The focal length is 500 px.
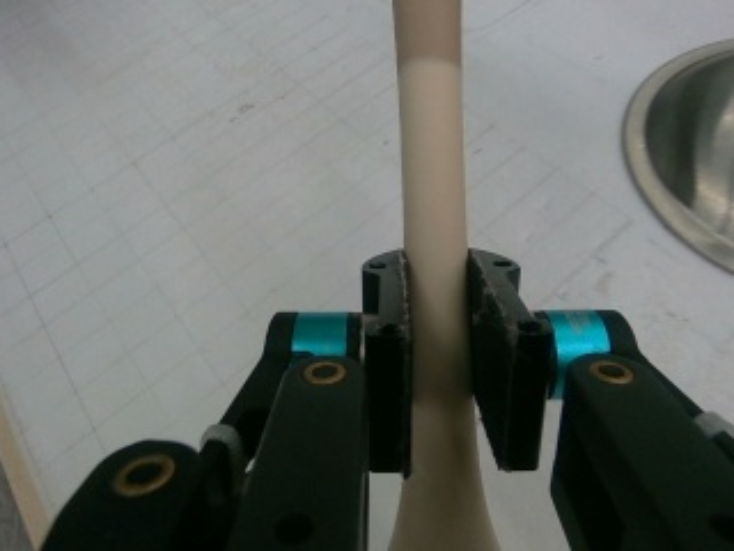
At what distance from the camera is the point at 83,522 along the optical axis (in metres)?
0.049

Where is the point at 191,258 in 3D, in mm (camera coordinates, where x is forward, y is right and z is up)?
(226, -78, 8)

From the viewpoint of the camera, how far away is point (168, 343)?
20.7cm

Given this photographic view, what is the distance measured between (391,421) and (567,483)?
0.088ft

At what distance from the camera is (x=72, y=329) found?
8.58 inches

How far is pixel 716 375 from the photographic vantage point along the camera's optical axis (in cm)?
16.6

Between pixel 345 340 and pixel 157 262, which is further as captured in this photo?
pixel 157 262

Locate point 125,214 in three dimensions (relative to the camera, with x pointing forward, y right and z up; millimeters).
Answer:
(245, -117, 30)

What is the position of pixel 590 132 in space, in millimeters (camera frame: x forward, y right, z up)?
(226, 104, 66)

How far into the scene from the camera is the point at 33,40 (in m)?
0.338

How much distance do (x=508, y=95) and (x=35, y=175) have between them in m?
0.250

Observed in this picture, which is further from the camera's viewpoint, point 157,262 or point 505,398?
point 157,262

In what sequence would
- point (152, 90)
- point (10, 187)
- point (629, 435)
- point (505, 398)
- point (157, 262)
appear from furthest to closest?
point (152, 90) > point (10, 187) > point (157, 262) > point (505, 398) > point (629, 435)

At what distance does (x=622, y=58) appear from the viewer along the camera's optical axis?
247 millimetres

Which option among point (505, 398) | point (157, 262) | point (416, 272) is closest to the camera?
point (505, 398)

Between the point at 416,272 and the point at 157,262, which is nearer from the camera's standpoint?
the point at 416,272

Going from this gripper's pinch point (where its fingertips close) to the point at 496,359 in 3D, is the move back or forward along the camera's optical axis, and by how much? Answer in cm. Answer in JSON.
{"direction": "back", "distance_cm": 3.0}

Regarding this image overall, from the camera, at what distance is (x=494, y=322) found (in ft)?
0.273

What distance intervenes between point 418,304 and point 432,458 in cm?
3.0

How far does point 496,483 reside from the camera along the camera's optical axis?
161 millimetres

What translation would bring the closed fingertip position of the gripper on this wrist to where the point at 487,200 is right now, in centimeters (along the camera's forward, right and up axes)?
(10.4, 4.0, 3.9)

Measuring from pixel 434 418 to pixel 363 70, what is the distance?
0.225 m

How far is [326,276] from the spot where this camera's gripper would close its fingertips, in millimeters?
102

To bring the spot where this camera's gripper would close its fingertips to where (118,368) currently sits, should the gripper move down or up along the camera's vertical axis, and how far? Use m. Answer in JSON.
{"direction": "down", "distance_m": 0.031}

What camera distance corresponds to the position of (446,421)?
9.6 centimetres

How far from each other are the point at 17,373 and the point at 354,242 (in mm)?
151

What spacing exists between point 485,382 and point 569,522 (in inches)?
1.01
